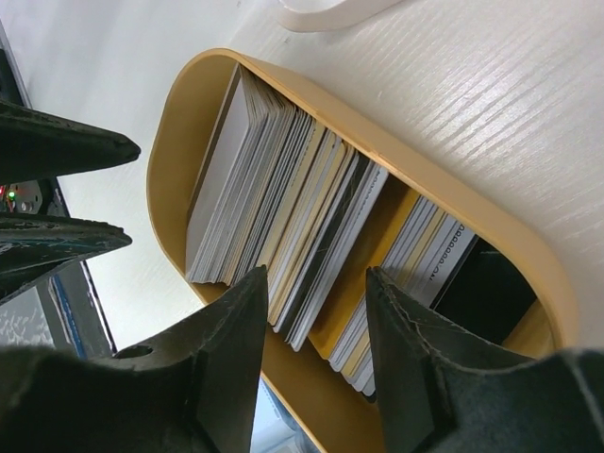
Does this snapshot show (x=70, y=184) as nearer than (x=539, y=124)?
No

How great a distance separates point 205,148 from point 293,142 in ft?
0.214

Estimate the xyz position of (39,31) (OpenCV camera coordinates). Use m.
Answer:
(-0.248, -0.184, 0.394)

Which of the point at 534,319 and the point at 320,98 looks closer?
the point at 534,319

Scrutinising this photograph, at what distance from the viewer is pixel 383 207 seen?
0.151m

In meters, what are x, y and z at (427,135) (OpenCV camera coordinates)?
(0.049, -0.036, 0.157)

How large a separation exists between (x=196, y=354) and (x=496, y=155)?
121mm

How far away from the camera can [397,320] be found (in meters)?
0.092

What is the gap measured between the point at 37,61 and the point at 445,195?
1.445 feet

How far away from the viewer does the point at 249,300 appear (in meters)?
0.109

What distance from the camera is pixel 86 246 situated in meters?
0.155

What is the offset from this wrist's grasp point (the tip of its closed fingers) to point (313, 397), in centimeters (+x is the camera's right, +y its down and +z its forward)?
(0.0, 4.9, 0.8)

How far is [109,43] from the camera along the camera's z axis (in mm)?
309

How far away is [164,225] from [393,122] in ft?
0.393

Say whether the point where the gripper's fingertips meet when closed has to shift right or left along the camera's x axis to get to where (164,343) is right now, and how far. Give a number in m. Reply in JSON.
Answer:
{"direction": "left", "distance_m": 0.032}

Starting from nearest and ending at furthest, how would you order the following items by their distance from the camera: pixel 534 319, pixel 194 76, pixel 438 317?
pixel 438 317 < pixel 534 319 < pixel 194 76

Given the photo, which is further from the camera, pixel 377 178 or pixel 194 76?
pixel 194 76

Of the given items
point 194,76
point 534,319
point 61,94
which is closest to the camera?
point 534,319

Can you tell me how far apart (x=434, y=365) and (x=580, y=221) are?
0.098 m

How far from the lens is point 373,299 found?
118 millimetres

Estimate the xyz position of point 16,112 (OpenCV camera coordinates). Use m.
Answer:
(-0.105, -0.042, 0.154)

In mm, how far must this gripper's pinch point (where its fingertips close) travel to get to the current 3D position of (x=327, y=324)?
30

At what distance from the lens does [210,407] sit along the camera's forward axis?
0.068 metres

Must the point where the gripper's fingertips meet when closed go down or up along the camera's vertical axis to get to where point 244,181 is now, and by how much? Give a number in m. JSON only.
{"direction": "up", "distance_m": 0.035}

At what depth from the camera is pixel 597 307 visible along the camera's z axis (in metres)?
0.125

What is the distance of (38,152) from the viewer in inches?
6.65

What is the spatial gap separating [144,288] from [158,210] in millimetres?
124
